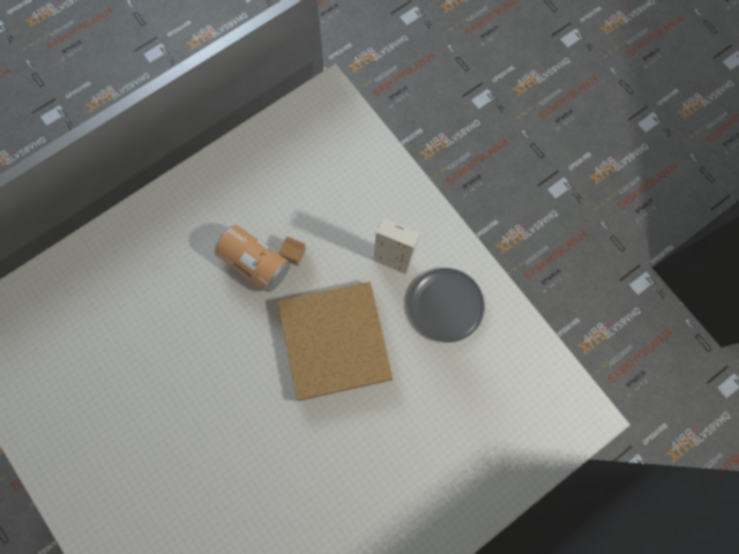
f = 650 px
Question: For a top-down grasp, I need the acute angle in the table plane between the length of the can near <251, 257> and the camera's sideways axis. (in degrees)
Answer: 36°

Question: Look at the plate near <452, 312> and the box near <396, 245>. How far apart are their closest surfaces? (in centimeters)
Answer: 2.3 cm

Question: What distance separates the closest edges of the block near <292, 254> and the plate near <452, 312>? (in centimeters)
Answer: 20.5 cm

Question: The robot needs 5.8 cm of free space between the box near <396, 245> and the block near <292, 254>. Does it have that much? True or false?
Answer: True

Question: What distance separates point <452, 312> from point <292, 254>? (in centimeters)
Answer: 30.1 cm

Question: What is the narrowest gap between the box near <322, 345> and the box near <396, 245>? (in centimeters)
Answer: 4.3 cm

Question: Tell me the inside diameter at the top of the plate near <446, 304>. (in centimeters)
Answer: 12.9 cm

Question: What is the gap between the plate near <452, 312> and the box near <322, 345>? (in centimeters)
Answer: 5.6 cm

